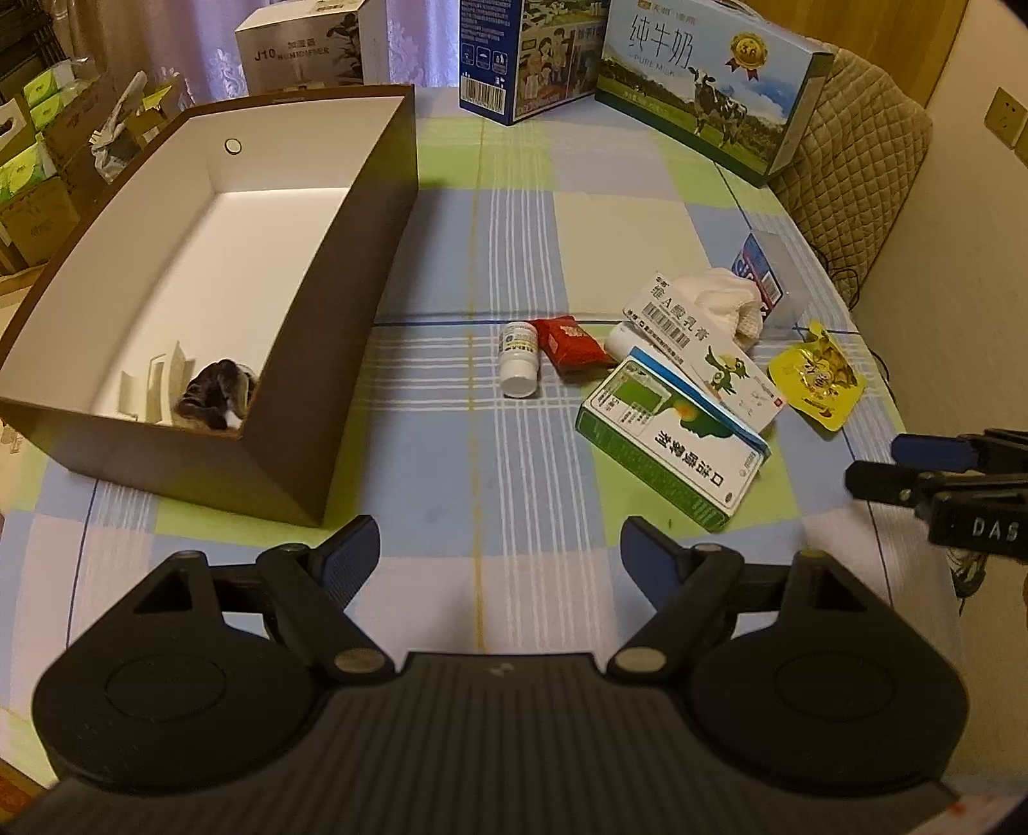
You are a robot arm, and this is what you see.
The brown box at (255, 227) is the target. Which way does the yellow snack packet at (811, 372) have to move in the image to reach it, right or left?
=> left
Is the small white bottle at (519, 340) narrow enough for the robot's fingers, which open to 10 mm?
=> no
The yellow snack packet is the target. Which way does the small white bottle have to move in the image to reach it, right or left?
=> right
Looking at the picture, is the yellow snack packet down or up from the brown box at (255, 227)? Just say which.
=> down
